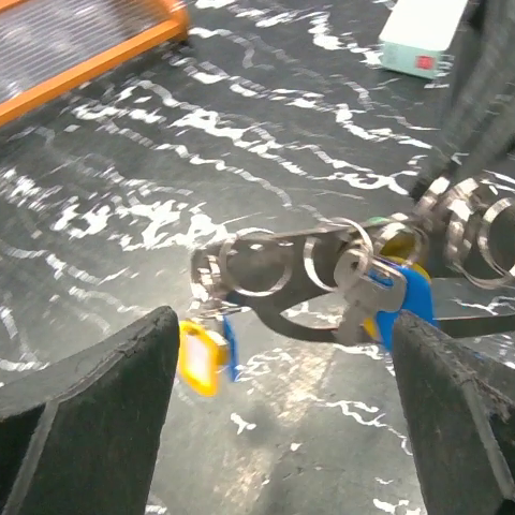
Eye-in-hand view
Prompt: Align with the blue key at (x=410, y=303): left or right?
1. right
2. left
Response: 1

